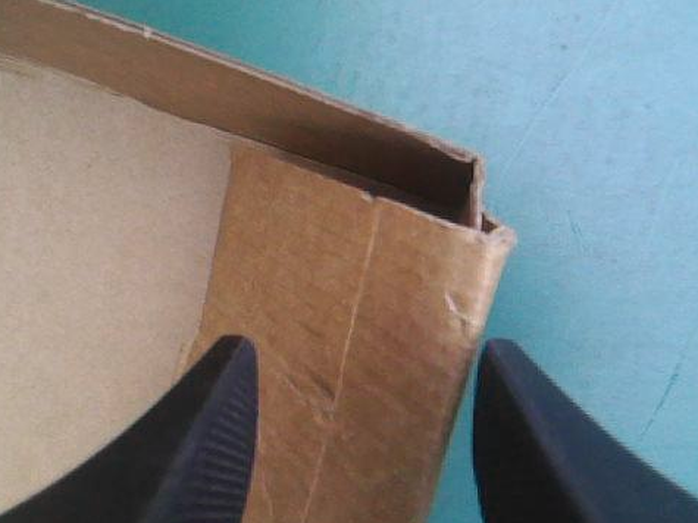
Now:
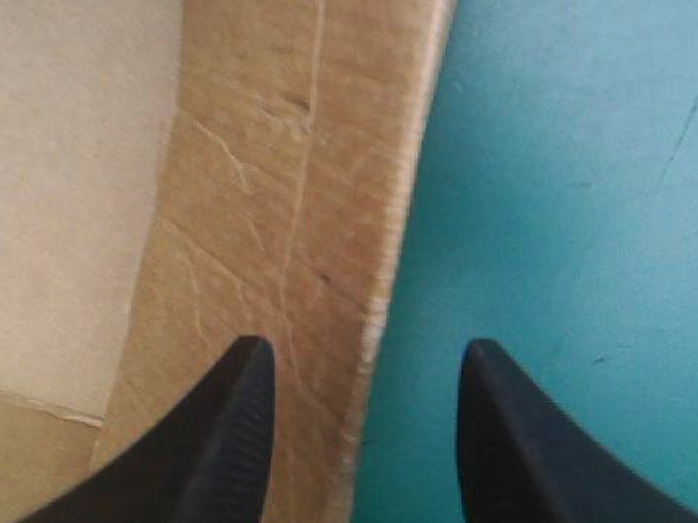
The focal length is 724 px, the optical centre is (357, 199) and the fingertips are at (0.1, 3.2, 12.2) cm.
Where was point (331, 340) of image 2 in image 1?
out of view
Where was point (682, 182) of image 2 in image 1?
[660, 443]
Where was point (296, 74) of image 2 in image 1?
[324, 359]
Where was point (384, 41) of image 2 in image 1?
[413, 371]
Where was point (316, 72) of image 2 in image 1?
[344, 367]
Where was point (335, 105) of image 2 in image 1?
[360, 407]
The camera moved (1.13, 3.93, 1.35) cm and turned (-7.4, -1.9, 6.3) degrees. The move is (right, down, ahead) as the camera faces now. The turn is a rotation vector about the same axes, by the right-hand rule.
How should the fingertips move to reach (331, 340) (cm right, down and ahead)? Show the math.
Match in image 1: out of view, so can't triangulate
Estimated depth ≈ 13.4 cm
Right of the camera = (x - centre x) · depth / focal length = (331 - 357) · 13.4 / 724 = -0.5 cm
Down from the camera = (y - centre y) · depth / focal length = (340 - 199) · 13.4 / 724 = 2.6 cm
From the fingertips = (right, down, depth) - fingertips = (-0.5, 2.6, 13.4) - (0.1, 3.2, 12.2) = (-0.6, -0.6, 1.2) cm
Would closing now pinch that exact spot? maybe
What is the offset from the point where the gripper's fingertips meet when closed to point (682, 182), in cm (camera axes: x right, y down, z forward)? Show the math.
Match in image 1: (660, 443)
Lens distortion: small
With the camera's turn undone = (660, 443) rotated by (7.4, 1.9, -6.3) degrees = (698, 311)
Disparity in y = 311 - 182 = 129 px
Pixels from centre = 311 - 199 = 112 px
Depth = (focal length · move down - pixels from centre · move ahead) / disparity = (724 · 3.93 - 112 · 1.35) / 129 = (2845.32 - 151.2) / 129 = 2694.12 / 129 = 20.9 cm
Right of the camera = (x - centre x) · depth / focal length = (682 - 357) · 20.9 / 724 = 9.4 cm
Down from the camera = (y - centre y) · depth / focal length = (182 - 199) · 20.9 / 724 = -0.5 cm
From the fingertips = (right, down, depth) - fingertips = (9.4, -0.5, 20.9) - (0.1, 3.2, 12.2) = (9.3, -3.7, 8.7) cm
Would closing now pinch that exact spot? no
